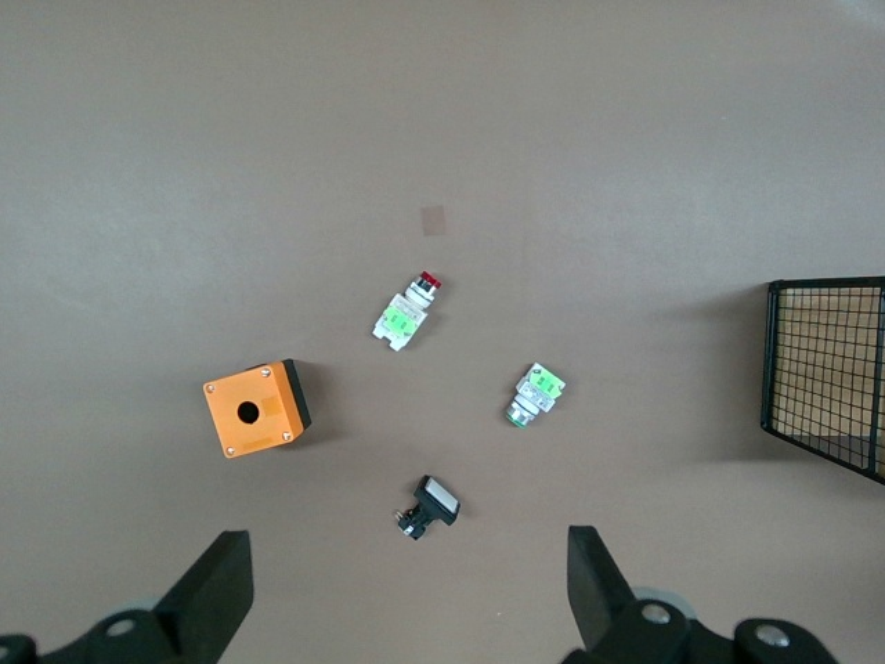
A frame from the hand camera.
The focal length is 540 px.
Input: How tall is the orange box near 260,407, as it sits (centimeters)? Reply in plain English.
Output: As it sits, the orange box near 260,407 is 7.3 centimetres tall.
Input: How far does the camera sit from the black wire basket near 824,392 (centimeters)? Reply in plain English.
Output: In camera coordinates, the black wire basket near 824,392 has a depth of 51.8 centimetres.
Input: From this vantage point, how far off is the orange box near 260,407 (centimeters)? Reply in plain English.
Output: The orange box near 260,407 has a depth from the camera of 50.2 centimetres.
